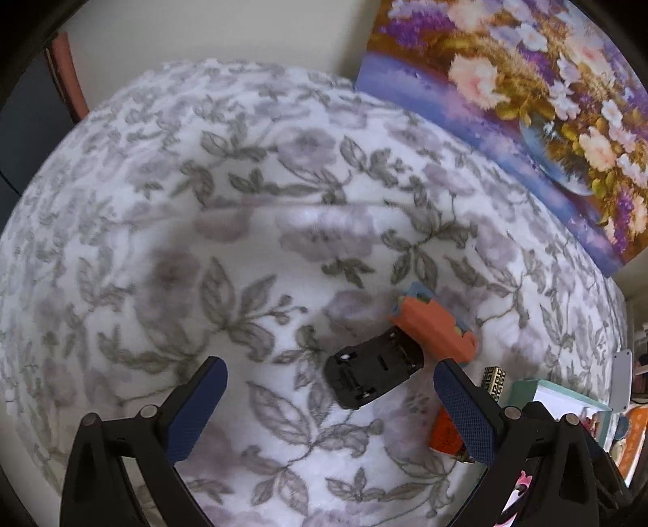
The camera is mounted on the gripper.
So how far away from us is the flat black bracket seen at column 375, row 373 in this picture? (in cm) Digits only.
13.5
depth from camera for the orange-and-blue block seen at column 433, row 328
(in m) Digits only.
0.151
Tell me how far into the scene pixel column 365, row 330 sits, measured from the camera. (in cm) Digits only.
17.2
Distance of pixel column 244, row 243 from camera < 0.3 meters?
Yes.
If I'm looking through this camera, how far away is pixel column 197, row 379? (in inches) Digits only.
3.3
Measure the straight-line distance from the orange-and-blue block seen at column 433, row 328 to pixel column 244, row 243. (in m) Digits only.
0.149
